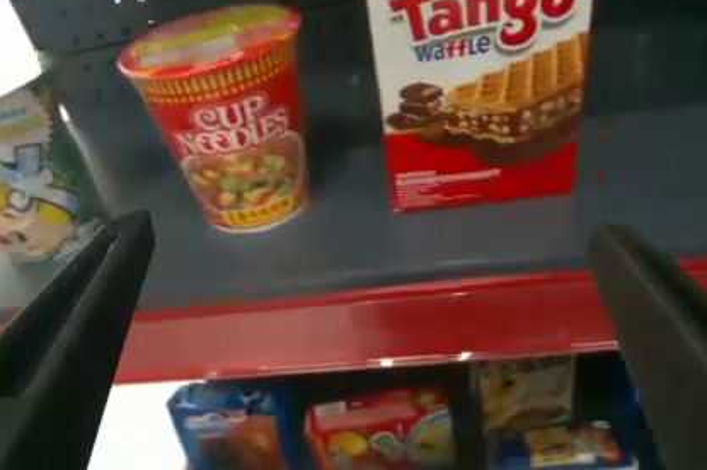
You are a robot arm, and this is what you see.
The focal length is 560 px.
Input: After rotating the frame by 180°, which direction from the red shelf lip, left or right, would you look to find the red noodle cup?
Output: right
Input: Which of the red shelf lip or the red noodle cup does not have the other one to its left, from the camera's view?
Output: the red noodle cup
